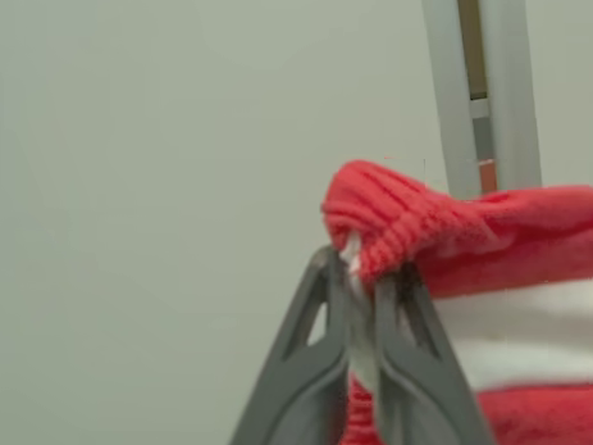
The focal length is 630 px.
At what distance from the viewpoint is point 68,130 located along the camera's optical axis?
50.7 centimetres

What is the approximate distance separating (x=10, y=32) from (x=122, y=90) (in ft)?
0.298

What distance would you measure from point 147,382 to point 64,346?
0.246ft

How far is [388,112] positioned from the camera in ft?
1.730

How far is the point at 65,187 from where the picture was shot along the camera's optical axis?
1.687ft

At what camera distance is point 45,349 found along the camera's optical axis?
1.752 ft

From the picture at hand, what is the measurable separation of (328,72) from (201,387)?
11.48 inches

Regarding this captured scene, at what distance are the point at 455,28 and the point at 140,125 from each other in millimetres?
271

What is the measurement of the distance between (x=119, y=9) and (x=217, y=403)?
0.336m

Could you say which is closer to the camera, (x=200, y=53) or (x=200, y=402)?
(x=200, y=53)

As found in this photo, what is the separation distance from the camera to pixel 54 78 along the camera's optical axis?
0.500 m

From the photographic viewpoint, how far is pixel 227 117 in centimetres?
51.7

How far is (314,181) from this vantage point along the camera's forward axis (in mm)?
530

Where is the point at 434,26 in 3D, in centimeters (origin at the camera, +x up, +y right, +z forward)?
(16.4, 11.6, 51.8)

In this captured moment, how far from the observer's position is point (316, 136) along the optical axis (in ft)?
1.724

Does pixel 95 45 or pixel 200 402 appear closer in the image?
pixel 95 45

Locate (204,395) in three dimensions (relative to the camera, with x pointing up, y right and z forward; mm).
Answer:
(-151, -80, 553)

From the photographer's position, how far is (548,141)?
53.8 cm

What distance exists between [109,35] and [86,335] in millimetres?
245

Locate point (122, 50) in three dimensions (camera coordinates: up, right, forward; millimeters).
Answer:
(135, -135, 501)
